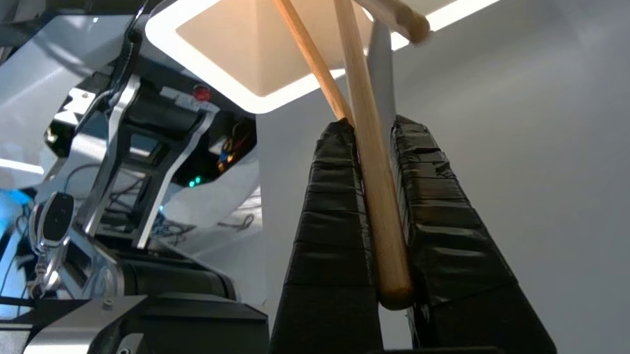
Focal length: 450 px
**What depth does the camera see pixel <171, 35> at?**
~19cm.

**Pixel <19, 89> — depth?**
~68cm.

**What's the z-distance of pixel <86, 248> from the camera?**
~69cm.

